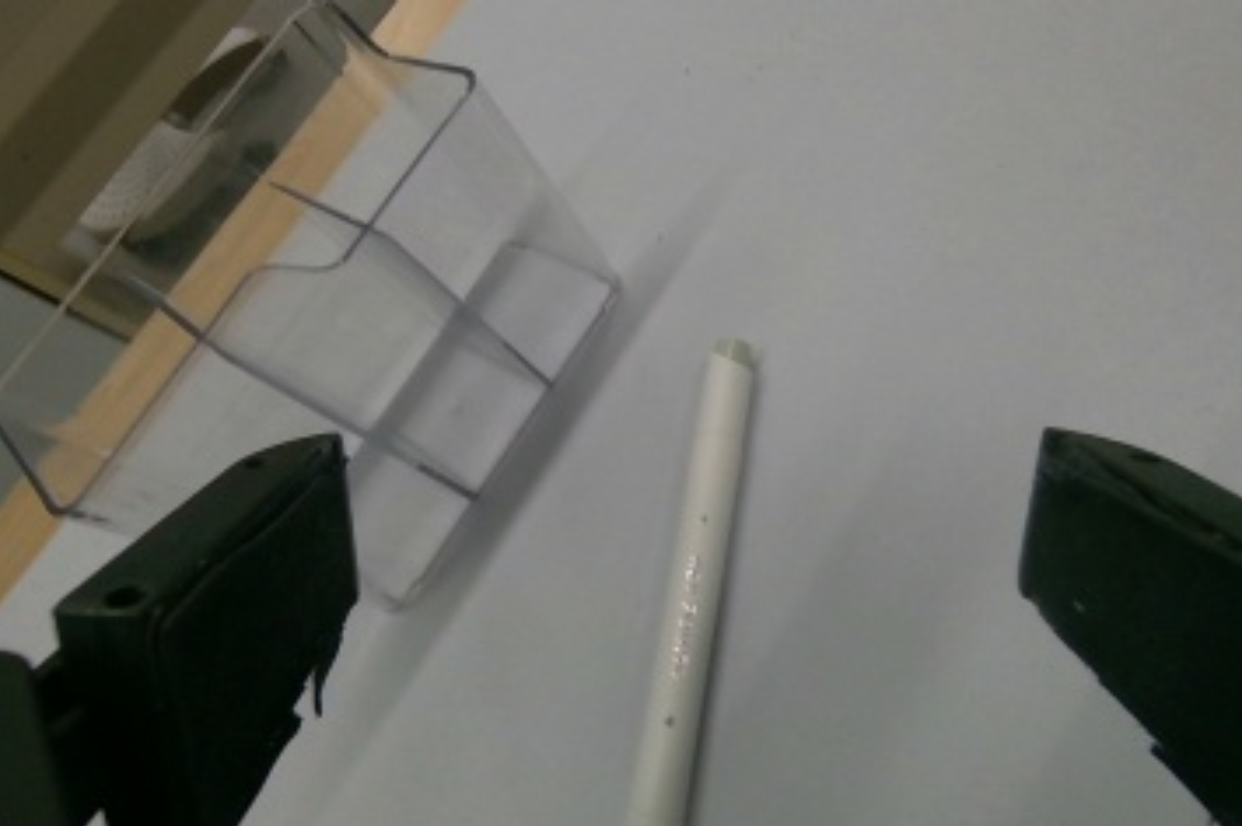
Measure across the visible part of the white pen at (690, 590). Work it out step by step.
True size: about 1.4 cm
Opposite edges: (668, 587), (723, 596)
Apparent size = sqrt((723 - 668)^2 + (596 - 587)^2) = 56 px
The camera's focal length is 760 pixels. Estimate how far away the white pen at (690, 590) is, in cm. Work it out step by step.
Distance from the camera = focal length * true size / apparent size = 760 * 1.4 / 56 = 19.0 cm
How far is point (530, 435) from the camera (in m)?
0.236
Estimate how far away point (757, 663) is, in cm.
17.9
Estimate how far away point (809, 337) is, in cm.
20.8
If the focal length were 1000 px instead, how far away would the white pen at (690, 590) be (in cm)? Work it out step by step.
Distance from the camera = focal length * true size / apparent size = 1000 * 1.4 / 56 = 25.0 cm
